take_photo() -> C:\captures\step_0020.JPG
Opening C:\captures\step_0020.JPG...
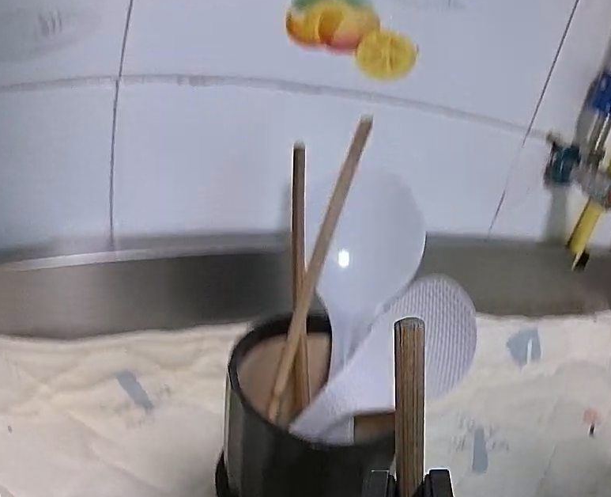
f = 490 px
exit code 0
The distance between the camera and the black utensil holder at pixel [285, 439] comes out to 203 millimeters.
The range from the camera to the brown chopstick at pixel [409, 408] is 110 millimeters.
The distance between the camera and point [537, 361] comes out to 439 millimeters.
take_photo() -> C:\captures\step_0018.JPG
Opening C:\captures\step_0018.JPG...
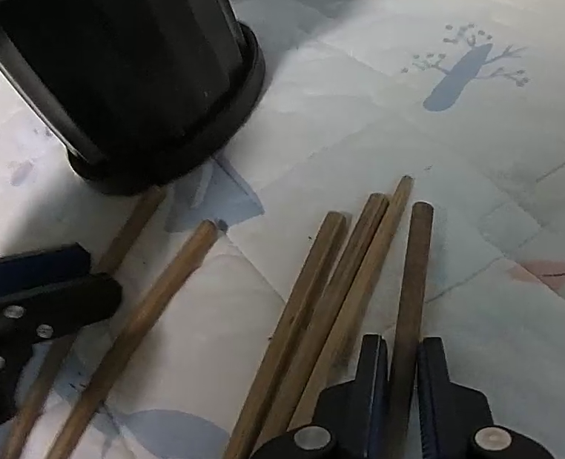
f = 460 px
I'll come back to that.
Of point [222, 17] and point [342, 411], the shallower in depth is point [342, 411].
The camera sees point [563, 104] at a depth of 150 millimeters.
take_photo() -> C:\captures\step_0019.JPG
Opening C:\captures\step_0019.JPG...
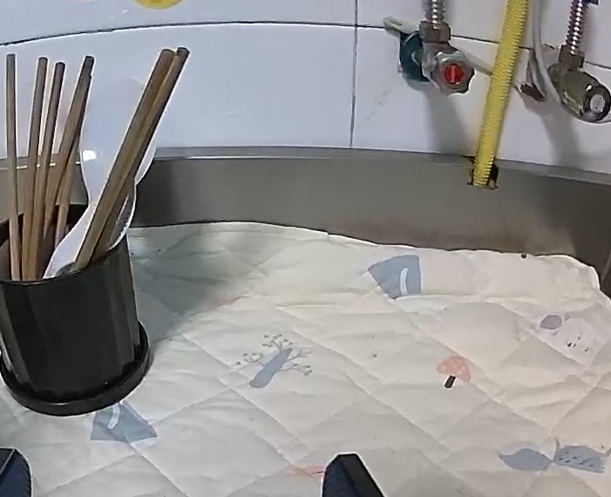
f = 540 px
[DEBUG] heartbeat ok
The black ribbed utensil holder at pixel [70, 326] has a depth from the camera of 296 millimeters.
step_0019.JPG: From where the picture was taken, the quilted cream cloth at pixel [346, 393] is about 365 millimeters away.
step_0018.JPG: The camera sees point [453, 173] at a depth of 153 millimeters.
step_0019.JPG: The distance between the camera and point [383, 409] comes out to 356 millimeters.
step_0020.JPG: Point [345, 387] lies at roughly 250 millimeters from the camera.
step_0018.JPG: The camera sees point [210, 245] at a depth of 174 millimeters.
